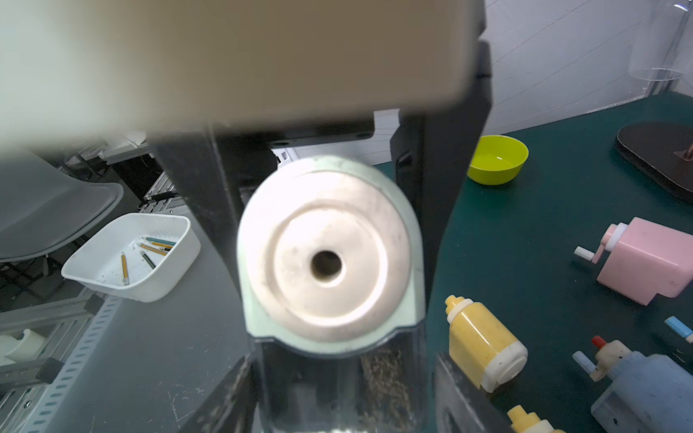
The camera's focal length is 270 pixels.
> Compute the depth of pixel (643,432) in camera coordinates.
Approx. 237 millimetres.
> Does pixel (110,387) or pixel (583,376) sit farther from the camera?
Pixel (110,387).
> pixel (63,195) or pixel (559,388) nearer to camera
Pixel (559,388).
